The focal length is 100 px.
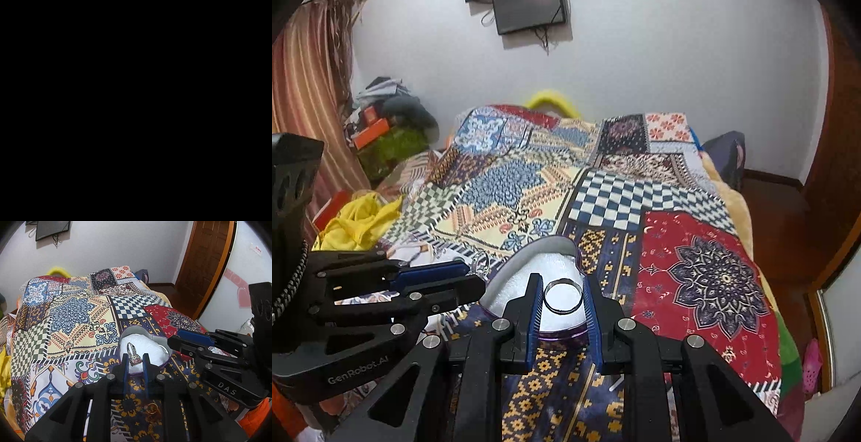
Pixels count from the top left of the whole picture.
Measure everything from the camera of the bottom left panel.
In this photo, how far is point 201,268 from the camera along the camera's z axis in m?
1.272

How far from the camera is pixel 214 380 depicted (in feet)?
0.198

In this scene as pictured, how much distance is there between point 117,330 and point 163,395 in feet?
0.623

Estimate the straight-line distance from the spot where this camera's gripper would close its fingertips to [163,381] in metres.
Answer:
0.061

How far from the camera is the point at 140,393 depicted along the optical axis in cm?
15.3

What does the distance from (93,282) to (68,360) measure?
21.18 inches

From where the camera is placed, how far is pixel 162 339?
195mm

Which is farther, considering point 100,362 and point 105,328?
point 105,328

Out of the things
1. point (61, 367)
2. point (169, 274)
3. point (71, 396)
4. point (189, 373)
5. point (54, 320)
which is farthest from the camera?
point (169, 274)

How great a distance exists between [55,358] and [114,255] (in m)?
1.377

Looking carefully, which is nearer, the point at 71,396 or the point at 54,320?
the point at 71,396

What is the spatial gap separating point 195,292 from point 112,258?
57.76 inches

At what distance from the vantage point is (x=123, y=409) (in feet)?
0.430

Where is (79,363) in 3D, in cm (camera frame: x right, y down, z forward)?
(-10.4, 6.0, 16.6)

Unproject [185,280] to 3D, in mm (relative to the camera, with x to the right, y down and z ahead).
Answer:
(935, -967, 1681)

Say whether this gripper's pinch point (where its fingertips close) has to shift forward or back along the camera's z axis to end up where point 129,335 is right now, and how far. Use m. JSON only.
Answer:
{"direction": "forward", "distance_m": 0.076}

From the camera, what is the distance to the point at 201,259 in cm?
120.2

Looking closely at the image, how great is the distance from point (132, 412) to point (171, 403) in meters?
0.116

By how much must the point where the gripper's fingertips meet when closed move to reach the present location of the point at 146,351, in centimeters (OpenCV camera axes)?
(1.9, 0.3, 6.0)

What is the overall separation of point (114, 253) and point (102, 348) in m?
1.347

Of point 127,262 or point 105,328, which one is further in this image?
point 127,262

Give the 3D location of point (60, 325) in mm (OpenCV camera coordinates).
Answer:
(-182, -13, 202)

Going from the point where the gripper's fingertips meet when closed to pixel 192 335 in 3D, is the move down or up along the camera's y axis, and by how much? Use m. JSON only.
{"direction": "up", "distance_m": 0.027}

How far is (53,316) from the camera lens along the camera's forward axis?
0.207 metres

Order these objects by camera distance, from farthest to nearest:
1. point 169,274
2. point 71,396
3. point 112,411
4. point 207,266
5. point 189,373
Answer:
point 169,274 → point 207,266 → point 189,373 → point 112,411 → point 71,396

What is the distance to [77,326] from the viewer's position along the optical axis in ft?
0.675

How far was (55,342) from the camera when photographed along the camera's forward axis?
0.574 feet
